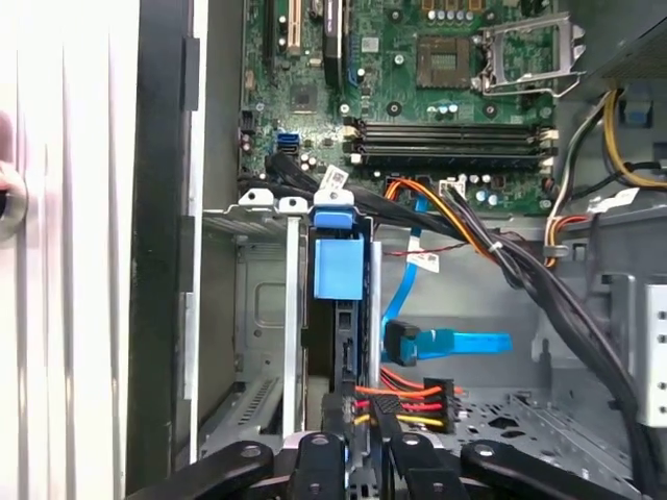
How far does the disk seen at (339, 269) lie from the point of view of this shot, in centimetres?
Roughly 18.3 centimetres from the viewpoint.
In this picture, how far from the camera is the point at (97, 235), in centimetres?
Maybe 35.1 centimetres.
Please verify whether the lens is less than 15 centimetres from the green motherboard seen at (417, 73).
no
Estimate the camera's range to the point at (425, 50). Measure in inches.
The depth is 12.9 inches.
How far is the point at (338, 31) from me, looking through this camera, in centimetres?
The camera is 26.0 centimetres from the point at (338, 31).
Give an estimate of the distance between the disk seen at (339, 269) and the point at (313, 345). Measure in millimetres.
approx 37 millimetres
